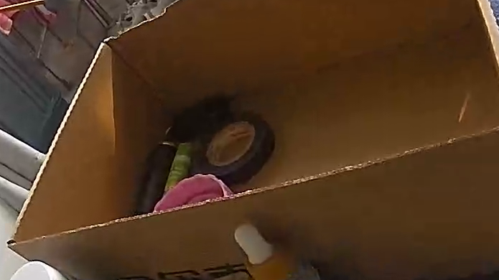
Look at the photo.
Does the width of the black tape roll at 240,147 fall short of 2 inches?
no

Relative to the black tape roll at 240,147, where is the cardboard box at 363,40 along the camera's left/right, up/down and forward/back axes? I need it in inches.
4.1 inches right, 3.5 inches up, 0.9 inches back

